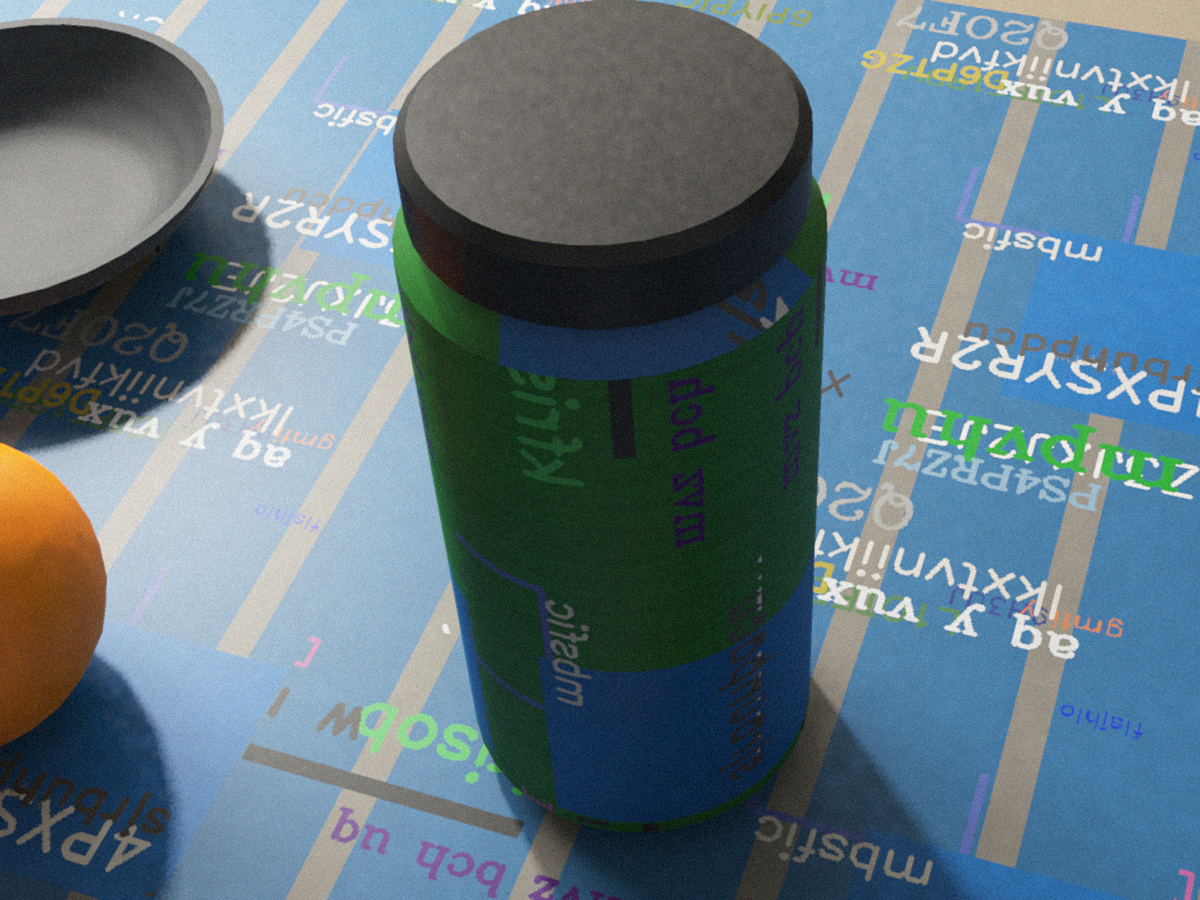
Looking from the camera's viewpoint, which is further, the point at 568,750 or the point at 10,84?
the point at 10,84

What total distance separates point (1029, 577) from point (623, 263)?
167 mm

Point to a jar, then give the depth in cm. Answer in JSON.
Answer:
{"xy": [621, 397], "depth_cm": 26.0}

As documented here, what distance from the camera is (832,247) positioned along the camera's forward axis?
1.483 ft

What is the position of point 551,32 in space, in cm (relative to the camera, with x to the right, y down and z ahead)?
(-0.7, -6.0, 27.7)

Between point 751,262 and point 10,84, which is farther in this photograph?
point 10,84

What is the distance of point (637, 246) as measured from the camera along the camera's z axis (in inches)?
9.68

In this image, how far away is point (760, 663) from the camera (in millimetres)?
318

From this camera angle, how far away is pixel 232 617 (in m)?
0.388

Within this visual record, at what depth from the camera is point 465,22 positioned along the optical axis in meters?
0.522

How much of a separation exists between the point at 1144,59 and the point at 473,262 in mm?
297

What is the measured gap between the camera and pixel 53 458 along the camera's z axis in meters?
0.420

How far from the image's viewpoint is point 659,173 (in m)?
0.255

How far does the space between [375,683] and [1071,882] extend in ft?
0.444

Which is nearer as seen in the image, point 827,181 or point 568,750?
point 568,750

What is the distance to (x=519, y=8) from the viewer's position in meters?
0.525

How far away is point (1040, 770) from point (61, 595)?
0.180 m

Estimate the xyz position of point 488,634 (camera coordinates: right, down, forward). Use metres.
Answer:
(-0.018, 0.030, 0.316)
